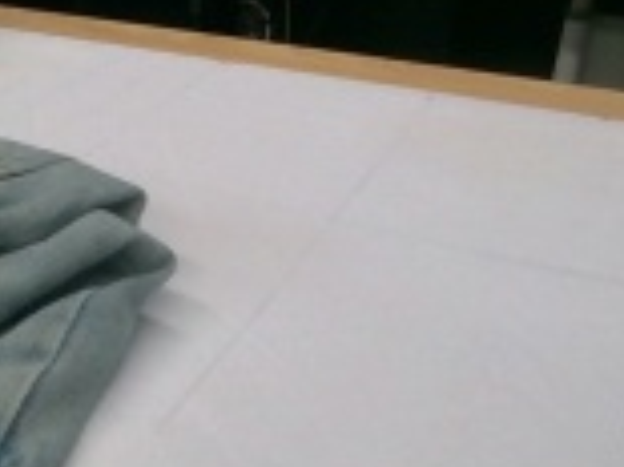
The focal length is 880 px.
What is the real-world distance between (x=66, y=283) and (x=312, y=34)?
1.770m

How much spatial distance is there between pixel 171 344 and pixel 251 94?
213 mm

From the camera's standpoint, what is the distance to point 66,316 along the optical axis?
241 mm

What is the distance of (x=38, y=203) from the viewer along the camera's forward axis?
0.263 meters

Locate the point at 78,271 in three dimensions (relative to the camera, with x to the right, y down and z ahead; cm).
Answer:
(-7.2, 1.2, 26.2)

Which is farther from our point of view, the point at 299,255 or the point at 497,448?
the point at 299,255

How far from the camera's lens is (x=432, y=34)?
177.8cm

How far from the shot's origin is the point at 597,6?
1609 millimetres

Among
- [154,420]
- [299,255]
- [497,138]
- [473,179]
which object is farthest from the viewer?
[497,138]

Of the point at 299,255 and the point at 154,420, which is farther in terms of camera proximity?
the point at 299,255

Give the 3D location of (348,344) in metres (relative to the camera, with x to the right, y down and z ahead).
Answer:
(0.010, 0.034, 0.279)

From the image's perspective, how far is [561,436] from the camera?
25.1 centimetres

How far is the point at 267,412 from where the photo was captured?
0.248m

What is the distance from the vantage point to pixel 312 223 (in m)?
0.342

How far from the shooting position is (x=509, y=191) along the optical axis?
1.236ft

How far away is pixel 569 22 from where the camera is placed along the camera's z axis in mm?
1638

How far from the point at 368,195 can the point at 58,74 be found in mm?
208

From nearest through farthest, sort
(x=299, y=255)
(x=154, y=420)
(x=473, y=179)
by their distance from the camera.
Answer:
1. (x=154, y=420)
2. (x=299, y=255)
3. (x=473, y=179)

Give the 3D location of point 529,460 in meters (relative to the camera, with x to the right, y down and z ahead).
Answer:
(0.055, 0.059, 0.243)

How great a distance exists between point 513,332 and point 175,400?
11.1 centimetres

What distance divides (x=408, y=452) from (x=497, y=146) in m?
0.209

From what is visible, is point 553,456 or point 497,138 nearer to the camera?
point 553,456

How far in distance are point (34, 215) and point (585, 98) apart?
0.333 metres
